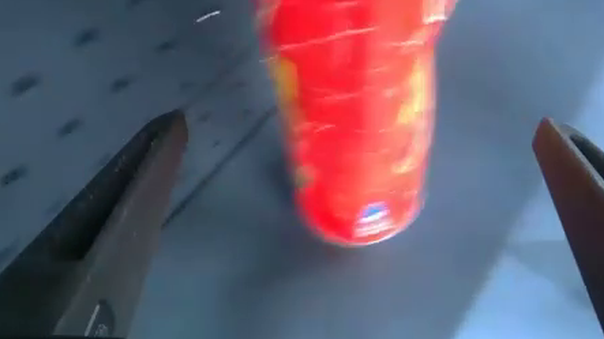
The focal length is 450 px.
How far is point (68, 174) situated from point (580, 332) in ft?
0.741

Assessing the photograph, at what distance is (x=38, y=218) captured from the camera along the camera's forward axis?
182mm

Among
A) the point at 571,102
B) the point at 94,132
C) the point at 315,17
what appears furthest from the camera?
the point at 571,102

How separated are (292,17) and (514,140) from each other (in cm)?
18.9

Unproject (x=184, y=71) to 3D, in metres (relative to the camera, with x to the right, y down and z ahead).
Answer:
(-0.052, -0.044, 0.202)

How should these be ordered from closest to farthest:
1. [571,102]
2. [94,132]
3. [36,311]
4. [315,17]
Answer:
1. [36,311]
2. [315,17]
3. [94,132]
4. [571,102]

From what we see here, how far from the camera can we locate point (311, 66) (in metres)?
0.122

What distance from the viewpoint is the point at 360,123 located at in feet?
0.449

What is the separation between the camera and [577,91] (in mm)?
269

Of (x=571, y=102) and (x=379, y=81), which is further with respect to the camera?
(x=571, y=102)

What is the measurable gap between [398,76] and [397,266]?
12.1 centimetres

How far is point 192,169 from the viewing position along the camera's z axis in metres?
0.246

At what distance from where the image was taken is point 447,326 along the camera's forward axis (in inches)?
7.83

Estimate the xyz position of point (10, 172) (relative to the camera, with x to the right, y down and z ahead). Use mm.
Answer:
(-102, 1, 162)

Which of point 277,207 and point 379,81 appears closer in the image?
point 379,81

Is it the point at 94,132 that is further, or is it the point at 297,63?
the point at 94,132

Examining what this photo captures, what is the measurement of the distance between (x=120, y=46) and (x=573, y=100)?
0.253 metres

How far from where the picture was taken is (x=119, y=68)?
0.174m

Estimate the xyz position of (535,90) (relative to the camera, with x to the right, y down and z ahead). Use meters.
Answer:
(0.146, -0.049, 0.271)

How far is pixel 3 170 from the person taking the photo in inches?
6.26

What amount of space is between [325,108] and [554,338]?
150 mm

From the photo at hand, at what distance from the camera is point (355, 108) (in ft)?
0.432

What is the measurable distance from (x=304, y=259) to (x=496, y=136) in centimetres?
13.2
